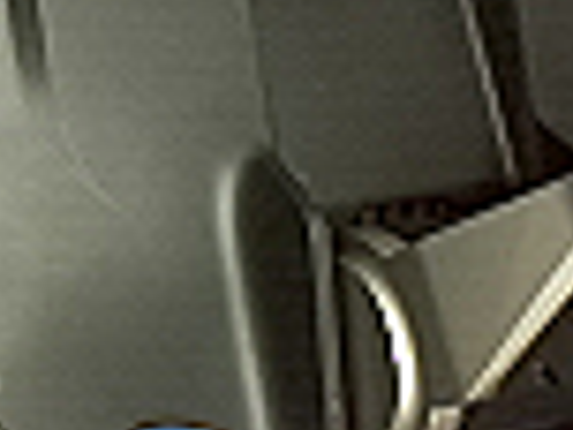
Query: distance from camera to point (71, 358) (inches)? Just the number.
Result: 13.3
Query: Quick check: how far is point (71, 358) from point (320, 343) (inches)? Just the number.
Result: 5.2
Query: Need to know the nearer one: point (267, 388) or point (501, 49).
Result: point (267, 388)
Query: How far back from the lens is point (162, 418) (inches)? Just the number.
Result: 14.0
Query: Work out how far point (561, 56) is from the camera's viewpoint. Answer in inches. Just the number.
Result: 19.9
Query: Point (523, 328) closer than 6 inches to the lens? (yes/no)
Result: no
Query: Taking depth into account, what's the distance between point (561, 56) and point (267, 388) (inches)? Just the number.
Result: 12.2
